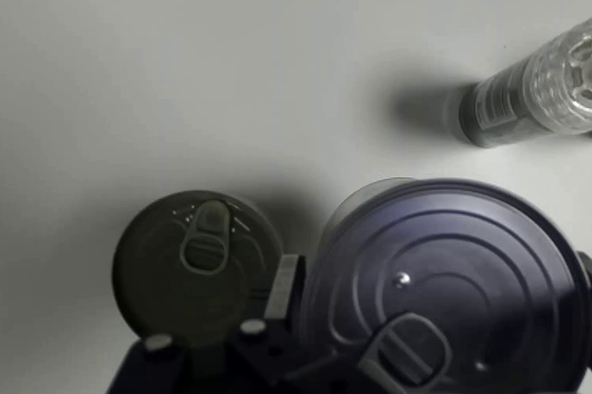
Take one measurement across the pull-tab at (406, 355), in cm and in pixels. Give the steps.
Physical size ≈ 2.0 cm
Edges: (379, 328), (433, 382)
Size in pixels = √((433 − 379)² + (382 − 328)²) = 76 px
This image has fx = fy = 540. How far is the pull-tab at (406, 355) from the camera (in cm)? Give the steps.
Distance = focal length × physical size ÷ size in pixels = 540 × 2.0 ÷ 76 = 14.2 cm
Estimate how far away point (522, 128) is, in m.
0.273
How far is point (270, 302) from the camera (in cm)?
13.3
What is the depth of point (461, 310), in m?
0.148
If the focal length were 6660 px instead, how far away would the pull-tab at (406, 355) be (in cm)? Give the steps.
Distance = focal length × physical size ÷ size in pixels = 6660 × 2.0 ÷ 76 = 175.3 cm
